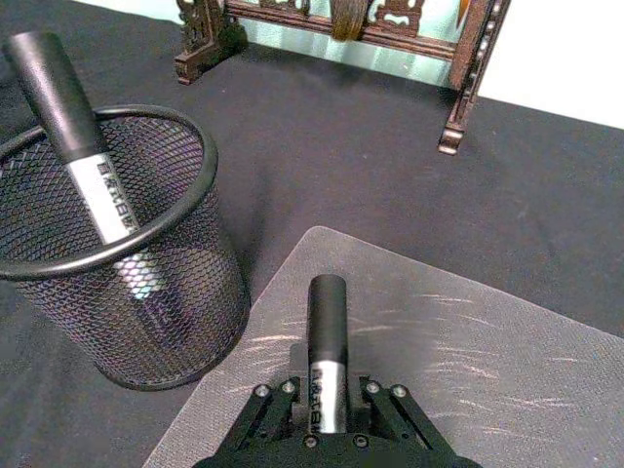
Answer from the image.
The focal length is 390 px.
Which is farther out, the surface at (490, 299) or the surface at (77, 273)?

The surface at (490, 299)

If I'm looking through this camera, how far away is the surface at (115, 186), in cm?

Roughly 15 centimeters

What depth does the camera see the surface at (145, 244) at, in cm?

Roughly 11 centimeters

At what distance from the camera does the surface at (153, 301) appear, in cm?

Roughly 13 centimeters

